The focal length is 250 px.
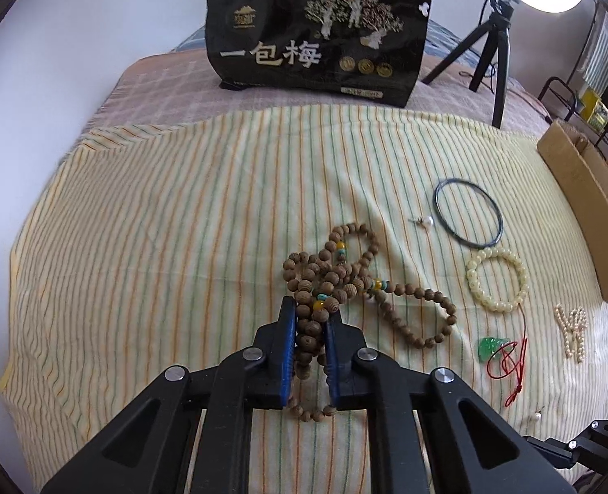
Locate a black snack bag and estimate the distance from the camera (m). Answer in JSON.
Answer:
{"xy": [319, 40], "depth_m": 0.195}

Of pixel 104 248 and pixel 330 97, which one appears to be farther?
pixel 330 97

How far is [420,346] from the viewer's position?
0.129 metres

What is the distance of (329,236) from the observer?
0.150m

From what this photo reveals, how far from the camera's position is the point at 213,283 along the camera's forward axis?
0.144m

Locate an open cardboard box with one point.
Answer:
[585, 203]

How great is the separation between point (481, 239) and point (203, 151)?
9.44 inches

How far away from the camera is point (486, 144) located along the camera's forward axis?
21.9cm

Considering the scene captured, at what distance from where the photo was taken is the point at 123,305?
13.3cm

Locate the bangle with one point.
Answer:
[469,212]

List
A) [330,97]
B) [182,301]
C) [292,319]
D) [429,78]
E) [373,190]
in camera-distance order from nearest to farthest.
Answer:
[292,319]
[182,301]
[373,190]
[330,97]
[429,78]

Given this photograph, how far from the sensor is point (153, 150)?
19.5cm

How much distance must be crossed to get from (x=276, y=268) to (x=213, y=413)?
10.4cm

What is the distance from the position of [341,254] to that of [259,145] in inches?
4.70

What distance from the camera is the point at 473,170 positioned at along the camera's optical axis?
0.197m

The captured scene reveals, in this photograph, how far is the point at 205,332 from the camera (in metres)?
0.131

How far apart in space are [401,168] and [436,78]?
27.0cm

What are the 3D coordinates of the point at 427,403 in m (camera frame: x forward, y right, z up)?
(0.061, 0.039, -0.050)

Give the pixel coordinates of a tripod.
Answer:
(491, 48)

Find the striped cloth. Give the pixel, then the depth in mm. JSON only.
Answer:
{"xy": [163, 236], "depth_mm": 156}

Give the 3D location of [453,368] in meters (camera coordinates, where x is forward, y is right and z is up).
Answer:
(0.122, 0.091, -0.076)

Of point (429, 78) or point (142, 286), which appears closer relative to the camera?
point (142, 286)
